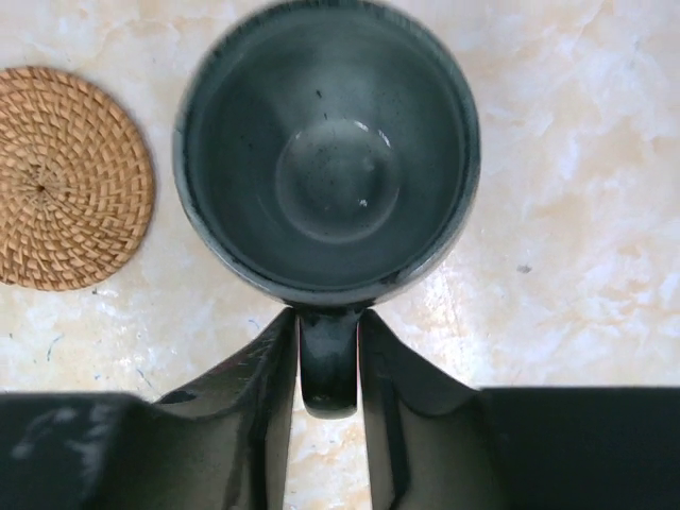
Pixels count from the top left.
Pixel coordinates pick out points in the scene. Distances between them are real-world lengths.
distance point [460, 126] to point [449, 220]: 1 in
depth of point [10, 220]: 8 in
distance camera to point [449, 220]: 4 in
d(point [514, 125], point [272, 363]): 7 in
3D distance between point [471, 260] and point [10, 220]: 9 in
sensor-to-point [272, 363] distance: 4 in
